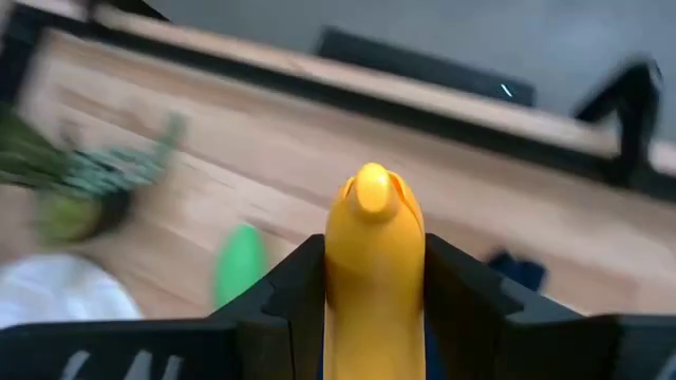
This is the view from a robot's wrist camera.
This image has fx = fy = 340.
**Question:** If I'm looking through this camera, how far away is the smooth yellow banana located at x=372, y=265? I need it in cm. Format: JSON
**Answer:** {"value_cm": 8.7}

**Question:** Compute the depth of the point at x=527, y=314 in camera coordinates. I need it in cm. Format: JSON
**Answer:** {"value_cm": 5.9}

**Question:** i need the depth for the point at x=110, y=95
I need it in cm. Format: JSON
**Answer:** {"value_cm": 45.8}

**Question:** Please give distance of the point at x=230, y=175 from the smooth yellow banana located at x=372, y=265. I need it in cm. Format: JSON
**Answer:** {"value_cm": 32.6}

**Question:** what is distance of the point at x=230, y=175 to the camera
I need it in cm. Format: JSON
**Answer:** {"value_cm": 38.2}

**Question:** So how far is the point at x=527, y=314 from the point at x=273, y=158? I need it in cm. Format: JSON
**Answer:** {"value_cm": 33.2}

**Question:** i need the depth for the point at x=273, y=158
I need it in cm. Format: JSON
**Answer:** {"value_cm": 36.8}

